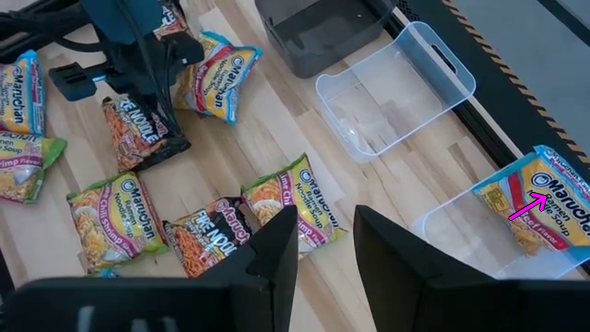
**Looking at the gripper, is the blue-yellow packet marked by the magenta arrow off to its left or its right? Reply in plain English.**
The lateral correction needed for the blue-yellow packet marked by the magenta arrow is to the right.

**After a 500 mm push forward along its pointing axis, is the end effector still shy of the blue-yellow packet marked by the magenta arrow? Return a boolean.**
False

